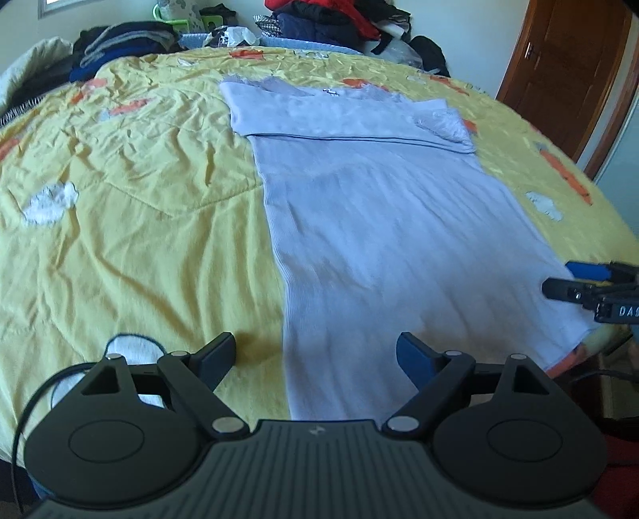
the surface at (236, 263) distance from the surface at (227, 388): 8.1cm
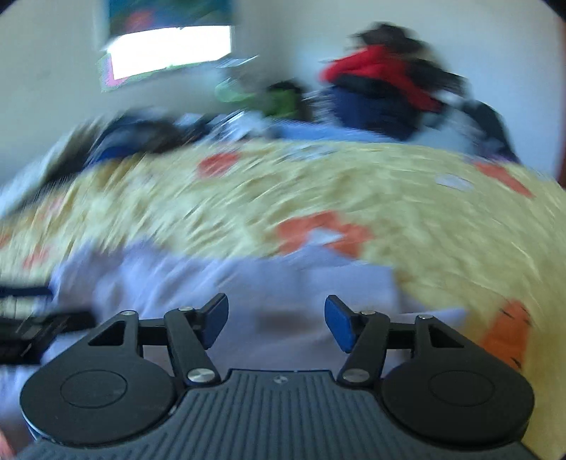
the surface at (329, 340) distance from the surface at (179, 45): 240.9cm
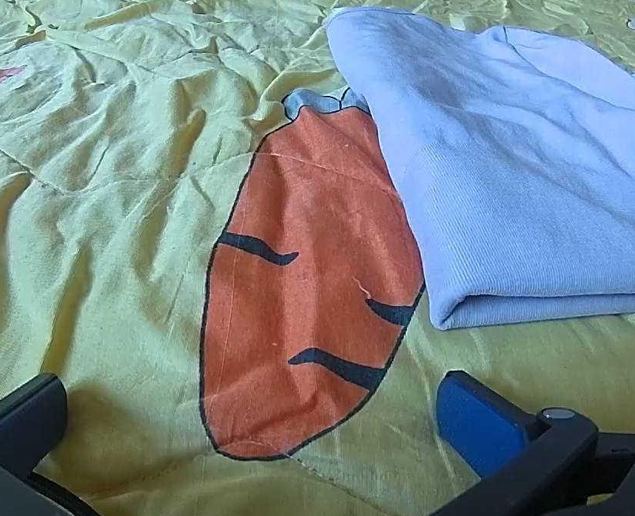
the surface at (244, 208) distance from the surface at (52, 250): 7.3cm
